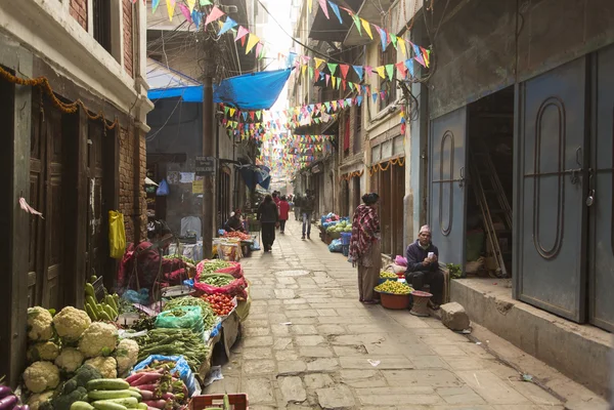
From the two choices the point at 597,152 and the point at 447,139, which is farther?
the point at 447,139

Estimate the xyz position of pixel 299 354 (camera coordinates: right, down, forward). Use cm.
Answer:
(-9, 179, 544)

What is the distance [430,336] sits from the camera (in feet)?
20.3

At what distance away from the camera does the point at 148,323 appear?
4840mm

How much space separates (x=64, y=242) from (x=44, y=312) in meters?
1.22

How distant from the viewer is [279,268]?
1194 centimetres

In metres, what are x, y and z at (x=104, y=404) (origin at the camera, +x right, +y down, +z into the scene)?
(-1.37, 1.35, 3.07)

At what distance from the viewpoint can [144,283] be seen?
629cm

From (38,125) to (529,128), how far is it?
5597 millimetres

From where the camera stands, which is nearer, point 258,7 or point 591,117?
point 591,117

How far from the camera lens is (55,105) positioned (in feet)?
14.1

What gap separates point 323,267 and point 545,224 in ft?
23.9

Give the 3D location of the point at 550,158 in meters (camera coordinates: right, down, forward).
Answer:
(2.89, -0.55, 5.40)

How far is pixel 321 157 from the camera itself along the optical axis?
28.2 meters

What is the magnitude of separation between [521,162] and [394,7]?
18.3 feet

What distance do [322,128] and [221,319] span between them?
66.5ft

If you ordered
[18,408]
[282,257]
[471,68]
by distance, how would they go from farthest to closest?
[282,257]
[471,68]
[18,408]

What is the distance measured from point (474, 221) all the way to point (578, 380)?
396cm

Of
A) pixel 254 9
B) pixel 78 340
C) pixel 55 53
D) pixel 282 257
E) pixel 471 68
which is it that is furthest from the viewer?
pixel 254 9

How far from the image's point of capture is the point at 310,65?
941cm

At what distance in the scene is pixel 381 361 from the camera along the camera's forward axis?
5.20 metres

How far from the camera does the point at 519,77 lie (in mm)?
6105
